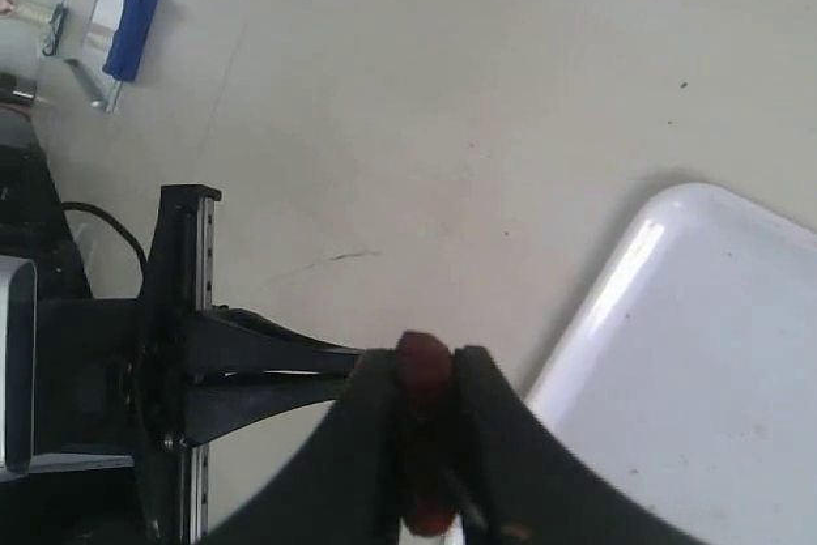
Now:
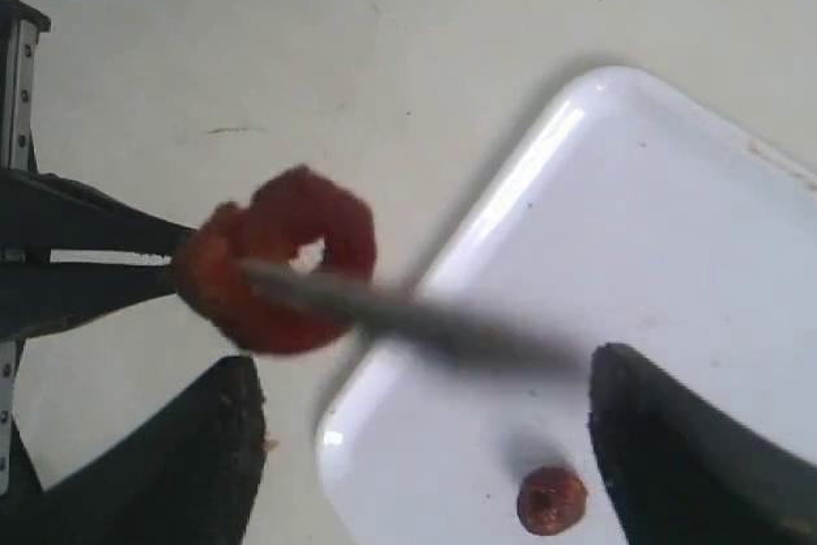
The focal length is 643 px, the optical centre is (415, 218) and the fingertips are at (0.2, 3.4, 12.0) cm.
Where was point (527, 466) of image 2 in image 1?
out of view
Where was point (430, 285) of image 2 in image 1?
[541, 394]
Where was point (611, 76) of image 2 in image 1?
[688, 192]
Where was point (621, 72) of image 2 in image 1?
[698, 188]
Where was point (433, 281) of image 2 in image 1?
[543, 390]
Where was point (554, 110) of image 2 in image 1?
[638, 226]
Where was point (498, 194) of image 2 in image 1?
[595, 307]
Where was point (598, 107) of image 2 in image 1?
[679, 222]
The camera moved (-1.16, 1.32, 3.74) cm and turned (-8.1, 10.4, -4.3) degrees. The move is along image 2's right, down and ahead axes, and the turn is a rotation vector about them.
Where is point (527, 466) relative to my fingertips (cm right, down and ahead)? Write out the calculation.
In image 1: out of view, so can't triangulate
Depth ≈ 28.7 cm
Right of the camera = (x − centre x) × depth ÷ focal length = (527 − 415) × 28.7 ÷ 643 = 5.0 cm
Down from the camera = (y − centre y) × depth ÷ focal length = (466 − 218) × 28.7 ÷ 643 = 11.1 cm
From the fingertips = (right, down, depth) − fingertips = (5.0, 11.1, 28.7) − (0.2, 3.4, 12.0) = (4.8, 7.7, 16.7) cm
Would the fingertips close on that exact spot? no
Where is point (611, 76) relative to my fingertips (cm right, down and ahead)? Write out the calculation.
In image 1: (688, 192)
Lens distortion: small
With the camera's turn undone = (688, 192) rotated by (8.1, -10.4, 4.3) degrees = (566, 119)
Shift in x = 566 − 611 = -45 px
Pixels from centre = 566 − 415 = 151 px
Depth = (focal length × move right − pixels from centre × move ahead) ÷ shift = (643 × (-1.16) − 151 × 3.74) ÷ (-45) = (-745.88 − 564.74) ÷ (-45) = -1310.62 ÷ (-45) = 29.1 cm
Right of the camera = (x − centre x) × depth ÷ focal length = (611 − 415) × 29.1 ÷ 643 = 8.9 cm
Down from the camera = (y − centre y) × depth ÷ focal length = (76 − 218) × 29.1 ÷ 643 = -6.4 cm
From the fingertips = (right, down, depth) − fingertips = (8.9, -6.4, 29.1) − (0.2, 3.4, 12.0) = (8.7, -9.8, 17.1) cm
Would the fingertips close on that exact spot? no
